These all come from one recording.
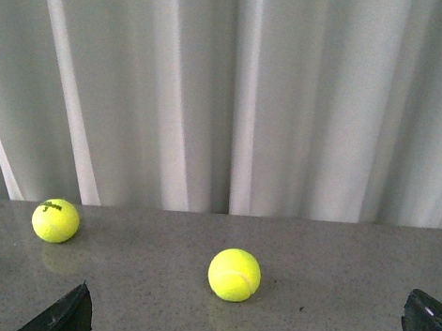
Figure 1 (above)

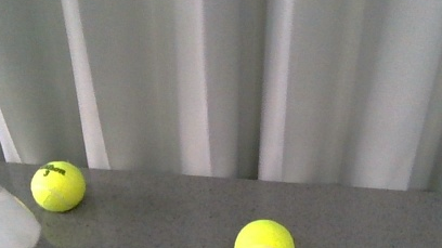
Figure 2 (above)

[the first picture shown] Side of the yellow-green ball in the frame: left.
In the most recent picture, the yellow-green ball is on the left.
